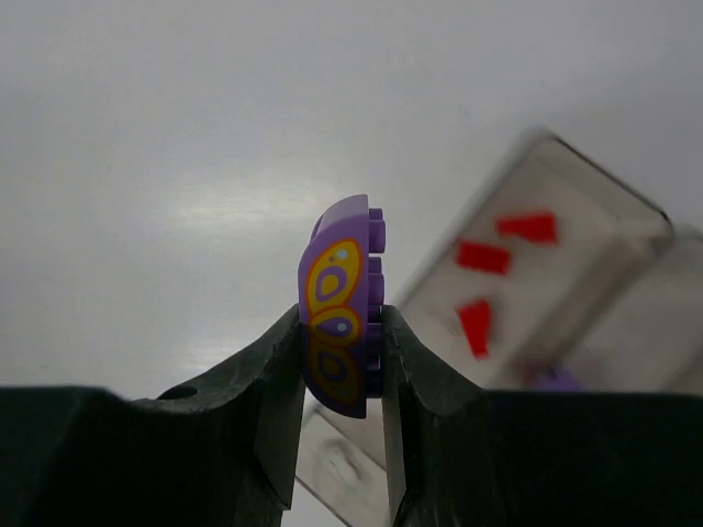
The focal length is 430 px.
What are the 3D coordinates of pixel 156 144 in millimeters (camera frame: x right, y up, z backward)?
(-154, 88, -323)

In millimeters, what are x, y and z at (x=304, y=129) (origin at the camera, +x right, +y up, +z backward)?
(-39, 92, -300)

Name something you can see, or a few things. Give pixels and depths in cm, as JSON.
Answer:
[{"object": "printed light purple brick", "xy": [341, 275], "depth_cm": 12.1}]

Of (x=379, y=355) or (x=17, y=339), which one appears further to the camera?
(x=17, y=339)

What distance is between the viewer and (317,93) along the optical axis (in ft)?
0.97

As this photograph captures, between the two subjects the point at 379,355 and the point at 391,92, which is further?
the point at 391,92

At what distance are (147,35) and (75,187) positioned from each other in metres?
0.13

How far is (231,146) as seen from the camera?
311mm

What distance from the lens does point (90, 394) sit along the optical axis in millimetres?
34

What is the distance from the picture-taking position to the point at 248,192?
1.020 ft

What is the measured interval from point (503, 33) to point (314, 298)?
23.9 centimetres

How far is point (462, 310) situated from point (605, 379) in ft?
0.32

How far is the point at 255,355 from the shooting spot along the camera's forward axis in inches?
3.80

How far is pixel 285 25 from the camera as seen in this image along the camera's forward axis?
0.30 metres

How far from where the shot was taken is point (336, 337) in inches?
4.64

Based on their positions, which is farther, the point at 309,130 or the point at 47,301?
the point at 47,301

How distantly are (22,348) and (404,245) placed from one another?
332 mm

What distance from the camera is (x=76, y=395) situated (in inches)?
1.32
